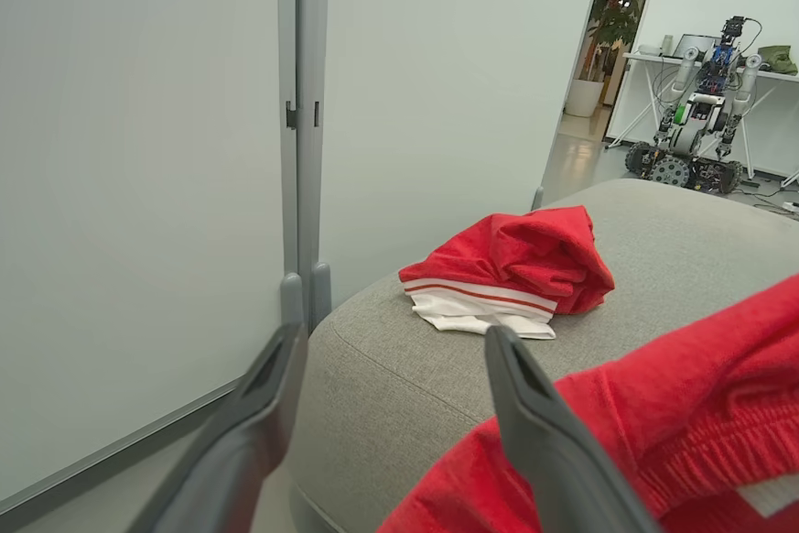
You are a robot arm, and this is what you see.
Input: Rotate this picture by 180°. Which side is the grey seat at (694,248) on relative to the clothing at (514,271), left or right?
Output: Left.
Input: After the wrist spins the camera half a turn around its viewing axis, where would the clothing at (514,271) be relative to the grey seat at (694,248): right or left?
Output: Right.
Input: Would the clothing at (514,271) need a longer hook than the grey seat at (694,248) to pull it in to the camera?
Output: No.
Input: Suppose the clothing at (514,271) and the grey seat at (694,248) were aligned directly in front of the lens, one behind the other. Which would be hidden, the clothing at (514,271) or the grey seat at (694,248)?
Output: The grey seat.
